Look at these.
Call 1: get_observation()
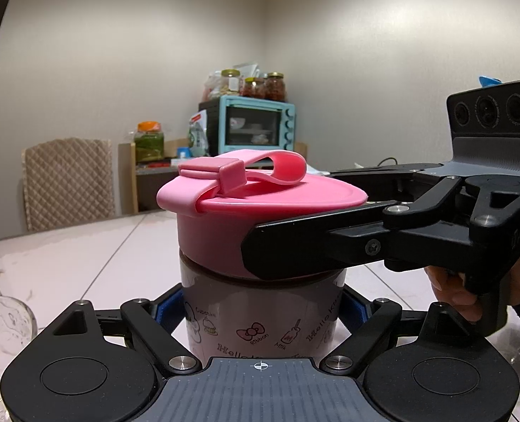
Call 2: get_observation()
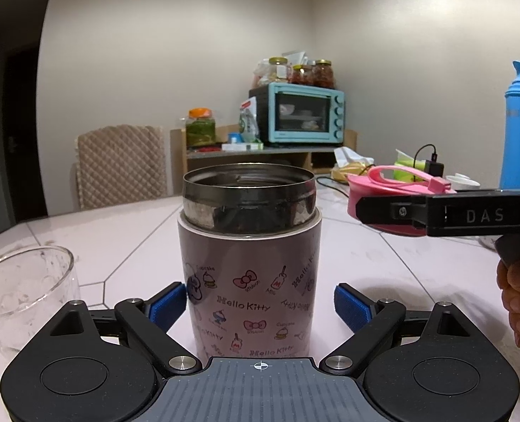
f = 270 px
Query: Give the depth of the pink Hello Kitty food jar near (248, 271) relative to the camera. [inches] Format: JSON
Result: {"estimate_in": 4.7}
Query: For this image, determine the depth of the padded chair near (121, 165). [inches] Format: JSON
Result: {"estimate_in": 41.4}
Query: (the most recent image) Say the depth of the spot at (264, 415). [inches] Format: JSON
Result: {"estimate_in": 1.7}
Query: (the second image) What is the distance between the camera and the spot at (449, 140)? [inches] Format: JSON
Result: {"estimate_in": 31.8}
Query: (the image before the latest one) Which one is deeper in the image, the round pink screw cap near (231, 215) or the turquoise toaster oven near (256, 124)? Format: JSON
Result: {"estimate": "turquoise toaster oven"}
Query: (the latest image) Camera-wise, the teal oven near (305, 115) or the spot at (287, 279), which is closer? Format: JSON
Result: {"estimate": "spot at (287, 279)"}
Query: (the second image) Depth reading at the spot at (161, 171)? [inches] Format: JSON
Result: {"estimate_in": 45.0}
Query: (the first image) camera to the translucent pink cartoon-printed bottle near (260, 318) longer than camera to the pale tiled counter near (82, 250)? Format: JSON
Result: {"estimate": false}
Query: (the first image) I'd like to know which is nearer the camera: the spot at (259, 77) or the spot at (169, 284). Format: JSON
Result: {"estimate": "spot at (169, 284)"}
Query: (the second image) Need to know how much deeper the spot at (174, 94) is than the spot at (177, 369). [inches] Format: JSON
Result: {"estimate_in": 44.0}
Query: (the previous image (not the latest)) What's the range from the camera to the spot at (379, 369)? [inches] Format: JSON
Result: {"estimate_in": 2.1}
